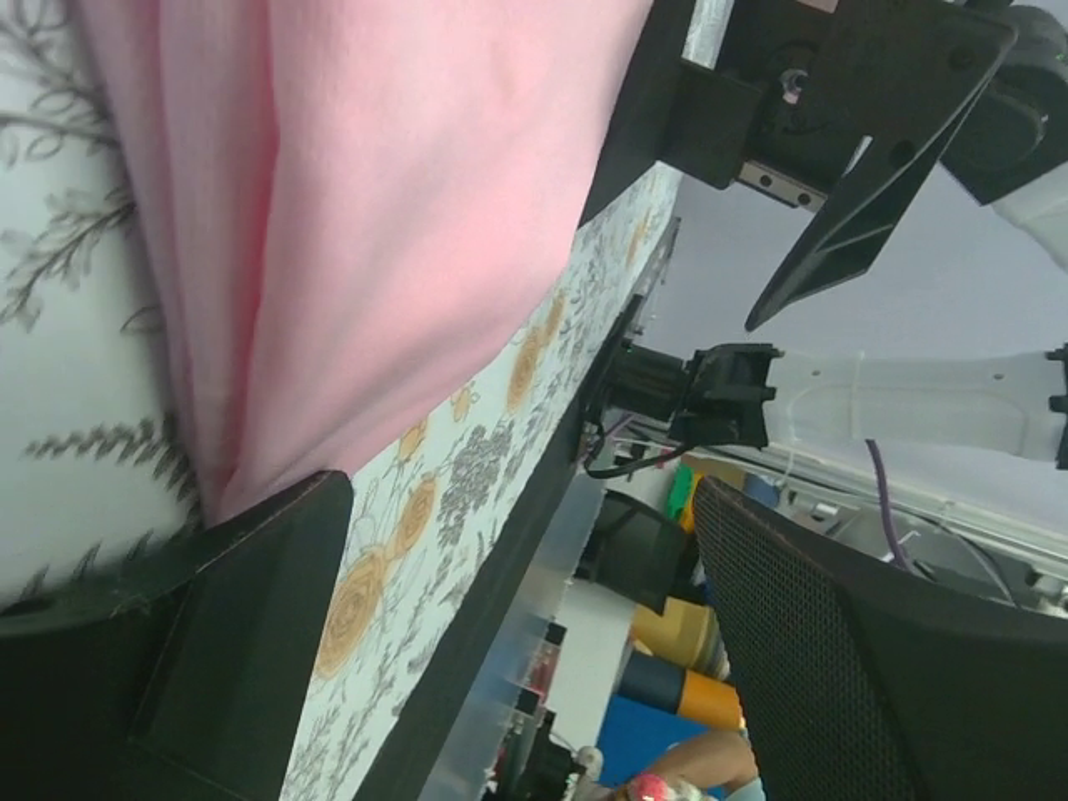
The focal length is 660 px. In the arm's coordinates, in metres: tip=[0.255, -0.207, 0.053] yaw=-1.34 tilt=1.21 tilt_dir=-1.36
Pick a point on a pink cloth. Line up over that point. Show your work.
Pink cloth: pixel (361, 174)
Spot straight below the gripper: (376, 439)
Gap right in the picture ≈ 0.001 m
Gap up in the picture ≈ 0.073 m
Picture right, in the arm's axes = (cos(yaw), sin(yaw)) = (cos(-1.34), sin(-1.34)) = (0.229, -0.973)
Picture up, in the arm's axes = (-sin(yaw), cos(yaw)) = (0.973, 0.229)
Move = gap right * picture right + gap up * picture up = 0.001 * (0.229, -0.973) + 0.073 * (0.973, 0.229) = (0.071, 0.016) m
Target = tip + move = (0.255, -0.207) + (0.071, 0.016) = (0.326, -0.191) m
Length of the move = sqrt(0.071^2 + 0.016^2) = 0.073 m
Lined up already (within 0.02 m)? 0.073 >= 0.02, so no
